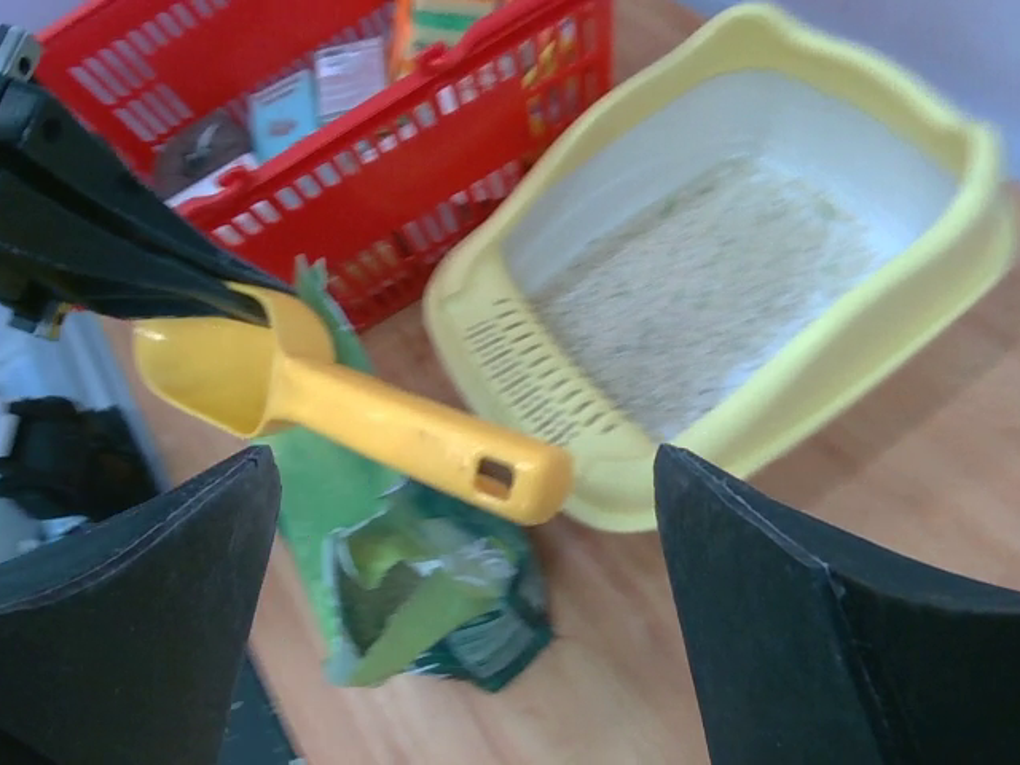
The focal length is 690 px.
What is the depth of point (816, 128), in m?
0.544
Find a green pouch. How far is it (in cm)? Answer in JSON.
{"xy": [419, 569], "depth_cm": 32.0}
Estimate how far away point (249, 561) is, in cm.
13.0
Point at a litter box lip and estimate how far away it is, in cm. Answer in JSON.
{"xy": [818, 59], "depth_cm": 47.3}
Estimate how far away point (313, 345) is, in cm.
25.7
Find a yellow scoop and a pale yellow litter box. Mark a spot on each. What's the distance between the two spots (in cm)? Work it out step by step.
Yellow scoop: at (246, 375), depth ~ 29.1 cm
Pale yellow litter box: at (770, 99), depth ~ 55.4 cm
Gap across the image ~ 41.0 cm
Depth gap = 55.4 - 29.1 = 26.3 cm
Distance = sqrt(gap across the image**2 + depth gap**2) = sqrt(41.0**2 + 26.3**2) = 48.7 cm
